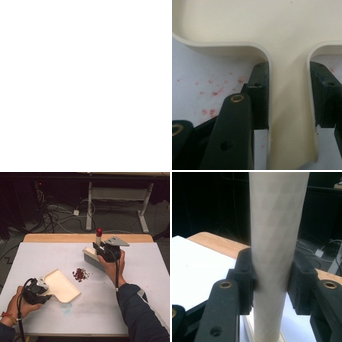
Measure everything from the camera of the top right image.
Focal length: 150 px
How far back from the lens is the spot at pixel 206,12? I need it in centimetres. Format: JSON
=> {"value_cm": 12.0}
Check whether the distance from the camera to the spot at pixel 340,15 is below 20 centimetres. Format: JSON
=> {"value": true}
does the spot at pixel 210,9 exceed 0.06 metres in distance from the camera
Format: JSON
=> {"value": true}
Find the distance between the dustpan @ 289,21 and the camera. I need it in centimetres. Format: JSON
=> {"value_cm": 11.0}
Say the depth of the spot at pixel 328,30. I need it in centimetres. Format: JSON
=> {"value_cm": 10.3}
